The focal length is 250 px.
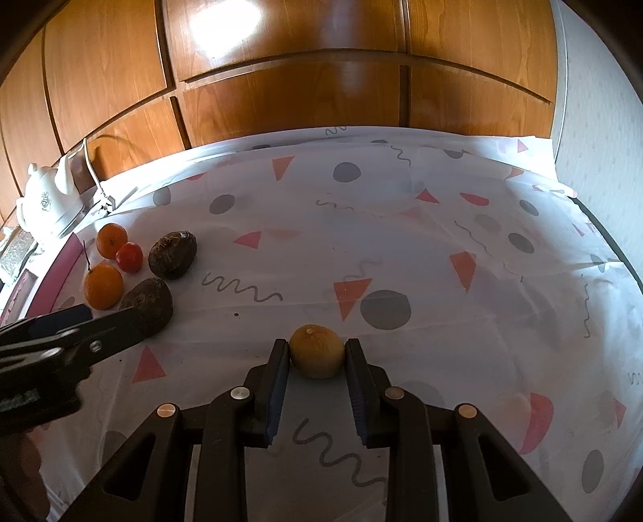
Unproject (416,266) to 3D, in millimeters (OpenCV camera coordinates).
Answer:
(70, -10, 163)

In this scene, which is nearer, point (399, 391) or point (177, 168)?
point (399, 391)

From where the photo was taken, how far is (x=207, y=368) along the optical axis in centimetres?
12.3

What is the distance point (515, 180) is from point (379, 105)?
24.4 centimetres

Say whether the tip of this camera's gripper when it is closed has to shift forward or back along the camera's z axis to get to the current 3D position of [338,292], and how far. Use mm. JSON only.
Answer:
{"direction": "forward", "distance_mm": 24}

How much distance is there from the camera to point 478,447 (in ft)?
0.150

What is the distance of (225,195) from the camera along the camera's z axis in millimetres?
254

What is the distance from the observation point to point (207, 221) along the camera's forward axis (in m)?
0.229

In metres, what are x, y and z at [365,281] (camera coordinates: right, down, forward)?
(0.031, 0.001, 0.157)

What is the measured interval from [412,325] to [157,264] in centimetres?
18.9

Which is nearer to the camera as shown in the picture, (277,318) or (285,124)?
(277,318)

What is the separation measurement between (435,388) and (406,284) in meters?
0.070

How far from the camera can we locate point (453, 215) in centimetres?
20.5

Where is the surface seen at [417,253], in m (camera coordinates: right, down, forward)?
(0.075, -0.020, 0.171)

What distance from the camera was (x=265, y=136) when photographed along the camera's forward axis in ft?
1.148

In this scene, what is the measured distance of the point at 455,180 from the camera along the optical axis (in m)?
0.237

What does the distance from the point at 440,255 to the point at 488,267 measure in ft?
0.132

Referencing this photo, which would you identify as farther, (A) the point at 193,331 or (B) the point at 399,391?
(A) the point at 193,331

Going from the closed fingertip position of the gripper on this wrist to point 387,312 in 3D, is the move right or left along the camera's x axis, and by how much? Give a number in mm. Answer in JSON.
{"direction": "right", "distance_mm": 40}

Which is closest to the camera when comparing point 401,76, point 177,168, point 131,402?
point 131,402

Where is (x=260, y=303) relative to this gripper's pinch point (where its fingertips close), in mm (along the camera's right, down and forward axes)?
(-36, -22, 23)

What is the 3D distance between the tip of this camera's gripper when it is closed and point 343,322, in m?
0.021

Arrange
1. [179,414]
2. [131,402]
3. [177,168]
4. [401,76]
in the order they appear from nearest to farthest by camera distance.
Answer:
[179,414] < [131,402] < [401,76] < [177,168]

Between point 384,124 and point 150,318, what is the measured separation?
424 millimetres

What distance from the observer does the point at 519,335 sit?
0.375 feet

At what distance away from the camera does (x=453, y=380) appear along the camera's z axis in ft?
0.346

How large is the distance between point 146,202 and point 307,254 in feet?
0.833
